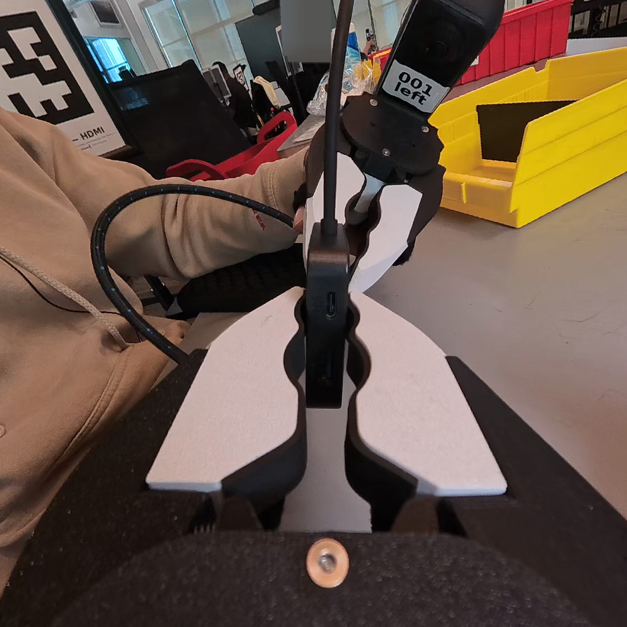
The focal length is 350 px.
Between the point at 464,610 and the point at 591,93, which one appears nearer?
the point at 464,610

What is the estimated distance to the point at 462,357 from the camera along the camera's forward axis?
0.807 feet

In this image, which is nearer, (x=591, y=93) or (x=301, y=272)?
(x=301, y=272)

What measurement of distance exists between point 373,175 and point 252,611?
24.7 centimetres

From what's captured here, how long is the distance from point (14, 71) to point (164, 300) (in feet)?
1.473

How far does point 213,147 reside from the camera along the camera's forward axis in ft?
3.891

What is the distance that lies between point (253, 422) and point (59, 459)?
0.269 m

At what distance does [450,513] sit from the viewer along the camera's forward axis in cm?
6.0

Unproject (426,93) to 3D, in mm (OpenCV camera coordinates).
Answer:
(74, -144, 227)

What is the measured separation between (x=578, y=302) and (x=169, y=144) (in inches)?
46.02

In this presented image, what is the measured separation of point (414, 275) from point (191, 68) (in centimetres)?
123.8

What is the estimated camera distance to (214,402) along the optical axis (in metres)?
0.080

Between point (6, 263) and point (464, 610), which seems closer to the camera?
point (464, 610)

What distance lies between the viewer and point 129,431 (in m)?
0.073

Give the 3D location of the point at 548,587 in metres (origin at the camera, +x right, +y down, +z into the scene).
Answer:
(0.032, 0.037, 0.046)

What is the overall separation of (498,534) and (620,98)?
435 mm

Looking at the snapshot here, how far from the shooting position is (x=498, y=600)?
0.045 meters

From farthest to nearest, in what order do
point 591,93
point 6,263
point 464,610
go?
point 591,93 → point 6,263 → point 464,610

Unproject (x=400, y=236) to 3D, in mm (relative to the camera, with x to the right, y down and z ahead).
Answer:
(54, -48, 215)

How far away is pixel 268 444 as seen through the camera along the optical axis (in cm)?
7.0

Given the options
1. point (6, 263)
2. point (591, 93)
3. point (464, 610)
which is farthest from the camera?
point (591, 93)

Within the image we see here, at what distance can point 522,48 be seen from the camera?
2.513 feet

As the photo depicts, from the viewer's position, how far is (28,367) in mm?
301
